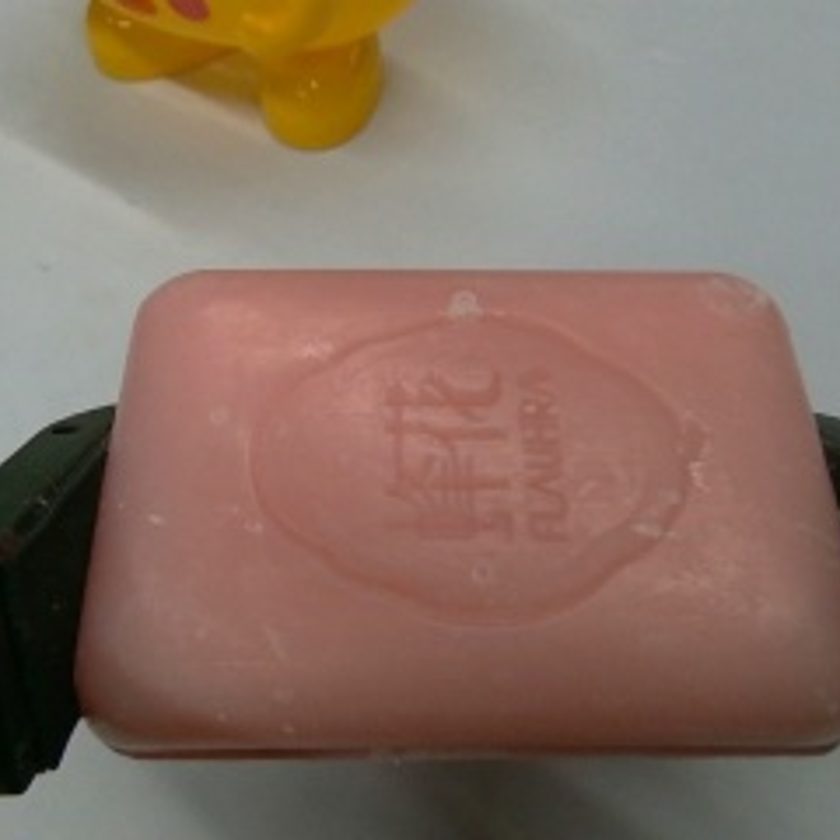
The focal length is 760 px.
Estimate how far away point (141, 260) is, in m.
0.180
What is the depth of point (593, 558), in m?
0.072
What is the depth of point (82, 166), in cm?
19.7
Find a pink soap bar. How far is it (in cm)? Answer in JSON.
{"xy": [474, 526], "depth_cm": 7.3}
